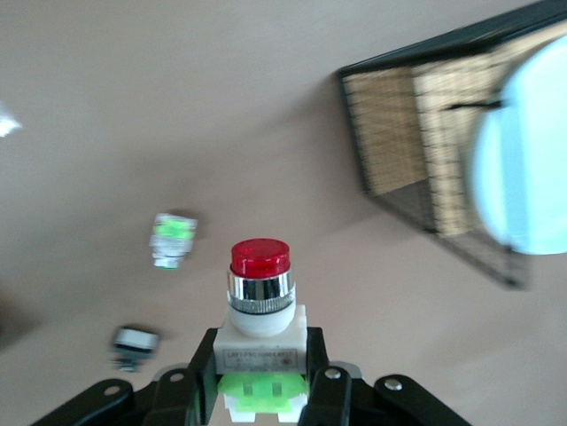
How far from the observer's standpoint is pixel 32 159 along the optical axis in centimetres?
35.9

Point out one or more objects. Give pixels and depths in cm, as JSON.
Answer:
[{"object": "plate", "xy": [525, 168], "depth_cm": 28.8}, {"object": "red button", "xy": [260, 297], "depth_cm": 13.2}]

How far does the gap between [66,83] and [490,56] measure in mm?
384

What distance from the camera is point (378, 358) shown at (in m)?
0.549

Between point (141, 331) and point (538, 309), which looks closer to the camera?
point (141, 331)

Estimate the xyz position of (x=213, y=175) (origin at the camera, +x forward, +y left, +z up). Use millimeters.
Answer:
(402, 86, 49)

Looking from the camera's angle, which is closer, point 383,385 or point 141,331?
point 383,385

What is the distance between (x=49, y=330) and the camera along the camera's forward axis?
426 millimetres

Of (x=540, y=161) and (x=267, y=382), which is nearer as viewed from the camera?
(x=267, y=382)

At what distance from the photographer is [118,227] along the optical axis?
0.400m

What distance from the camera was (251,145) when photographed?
1.311 feet

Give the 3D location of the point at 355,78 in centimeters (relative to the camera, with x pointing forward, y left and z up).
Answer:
(37.8, -7.7, 15.3)

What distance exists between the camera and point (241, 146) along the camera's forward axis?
1.305 feet

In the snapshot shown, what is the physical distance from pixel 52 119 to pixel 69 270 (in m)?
0.174

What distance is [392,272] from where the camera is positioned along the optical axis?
1.634 feet

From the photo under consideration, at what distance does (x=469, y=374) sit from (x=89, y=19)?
2.468ft

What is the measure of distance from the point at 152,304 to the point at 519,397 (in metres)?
0.696

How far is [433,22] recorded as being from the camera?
392mm
